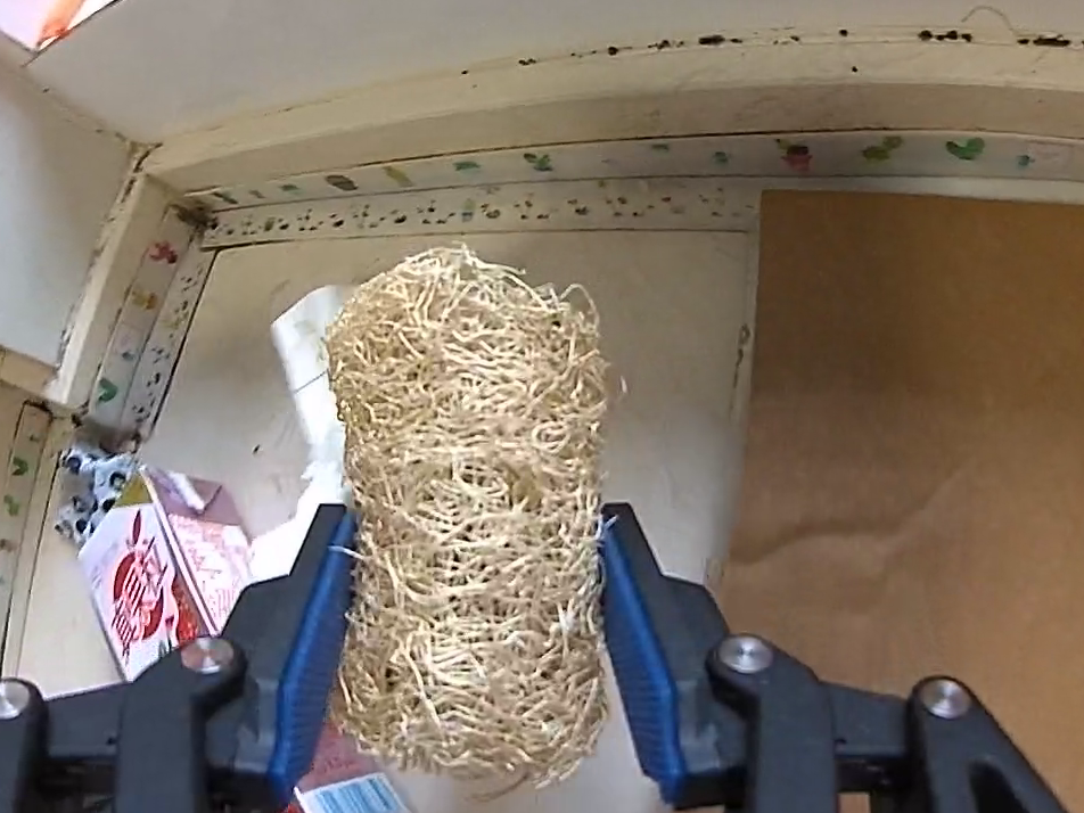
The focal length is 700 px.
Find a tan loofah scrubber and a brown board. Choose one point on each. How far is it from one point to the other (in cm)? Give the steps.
Tan loofah scrubber: at (471, 525), depth ≈ 10.7 cm
Brown board: at (1018, 525), depth ≈ 10.7 cm
Offset across the image ≈ 11.2 cm
Depth offset = 10.7 − 10.7 = 0.0 cm
Distance = √(offset across the image² + depth offset²) = √(11.2² + 0.0²) = 11.2 cm
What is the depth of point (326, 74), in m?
0.194
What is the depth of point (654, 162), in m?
0.179
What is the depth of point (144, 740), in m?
0.061
